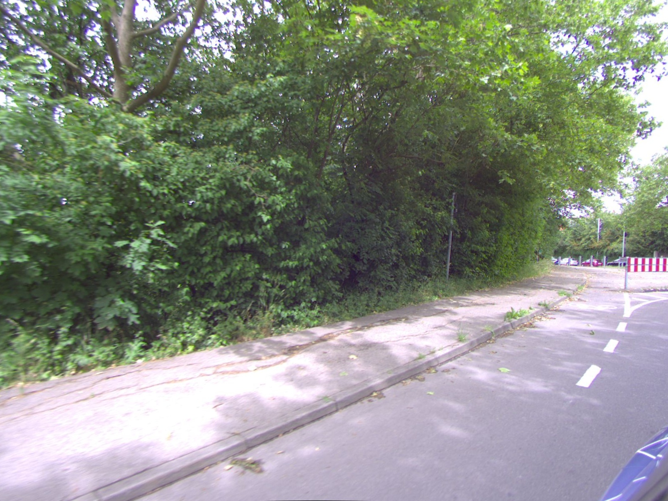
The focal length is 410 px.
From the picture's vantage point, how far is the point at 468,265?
1328cm

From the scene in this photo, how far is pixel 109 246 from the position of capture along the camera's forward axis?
4.57 metres

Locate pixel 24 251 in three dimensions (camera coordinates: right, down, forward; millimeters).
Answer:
(-3090, 4, 4015)

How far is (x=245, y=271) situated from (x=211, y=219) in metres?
0.89

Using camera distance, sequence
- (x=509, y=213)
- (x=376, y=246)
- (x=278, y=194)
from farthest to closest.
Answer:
1. (x=509, y=213)
2. (x=376, y=246)
3. (x=278, y=194)

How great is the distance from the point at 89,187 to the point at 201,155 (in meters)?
1.58

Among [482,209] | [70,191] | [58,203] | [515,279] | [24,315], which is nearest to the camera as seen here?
[24,315]

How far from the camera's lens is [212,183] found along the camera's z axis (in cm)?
550

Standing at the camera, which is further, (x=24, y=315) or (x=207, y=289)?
(x=207, y=289)

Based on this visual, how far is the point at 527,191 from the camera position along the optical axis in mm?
16744

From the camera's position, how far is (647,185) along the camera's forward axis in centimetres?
4502

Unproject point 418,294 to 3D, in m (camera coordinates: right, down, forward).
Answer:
(1.93, 0.97, 9.65)

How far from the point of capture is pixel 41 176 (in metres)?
5.50

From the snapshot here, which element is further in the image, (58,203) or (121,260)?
(58,203)

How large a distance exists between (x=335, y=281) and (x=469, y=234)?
20.6 ft

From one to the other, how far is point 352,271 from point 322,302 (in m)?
1.84

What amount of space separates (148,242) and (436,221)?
803 cm

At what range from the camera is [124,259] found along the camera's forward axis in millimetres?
4674

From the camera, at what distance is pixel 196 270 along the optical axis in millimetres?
5794

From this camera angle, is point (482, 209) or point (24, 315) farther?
point (482, 209)

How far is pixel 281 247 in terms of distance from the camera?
701cm

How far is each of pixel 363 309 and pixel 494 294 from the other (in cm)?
483

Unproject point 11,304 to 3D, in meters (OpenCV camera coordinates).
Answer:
(-3.72, 0.60, 4.66)
